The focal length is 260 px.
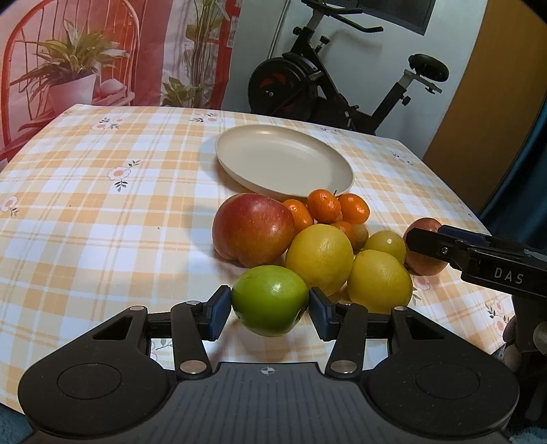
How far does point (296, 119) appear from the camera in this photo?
1.354 meters

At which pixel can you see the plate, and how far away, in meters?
(284, 164), 0.360 meters

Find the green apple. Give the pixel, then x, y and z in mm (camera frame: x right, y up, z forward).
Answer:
[270, 299], at (2, -35, 129)

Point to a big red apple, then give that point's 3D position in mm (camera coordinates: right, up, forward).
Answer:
[253, 232], at (-10, -1, 191)

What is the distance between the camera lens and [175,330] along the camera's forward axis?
79 millimetres

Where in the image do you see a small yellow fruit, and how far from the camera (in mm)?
[386, 241], 229 mm

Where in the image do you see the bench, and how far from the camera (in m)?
(103, 212), 0.230 m

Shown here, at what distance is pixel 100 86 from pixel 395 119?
143.7 cm

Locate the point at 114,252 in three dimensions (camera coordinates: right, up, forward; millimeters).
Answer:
(-139, -19, 201)

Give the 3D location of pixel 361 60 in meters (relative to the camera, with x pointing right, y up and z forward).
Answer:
(0.557, 1.012, 1.190)

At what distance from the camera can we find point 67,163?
269 mm

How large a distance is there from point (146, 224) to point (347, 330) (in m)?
0.215

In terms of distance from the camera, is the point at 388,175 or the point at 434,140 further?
the point at 434,140

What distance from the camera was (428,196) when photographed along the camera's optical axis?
16.66 inches

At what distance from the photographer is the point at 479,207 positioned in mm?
713

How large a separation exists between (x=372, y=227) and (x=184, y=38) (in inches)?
32.75

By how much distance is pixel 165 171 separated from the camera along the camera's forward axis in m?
0.300

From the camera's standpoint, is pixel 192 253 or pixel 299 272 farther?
pixel 192 253

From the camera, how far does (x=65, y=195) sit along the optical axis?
0.230 m

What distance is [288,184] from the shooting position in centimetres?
32.7

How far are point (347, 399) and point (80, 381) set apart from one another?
66mm
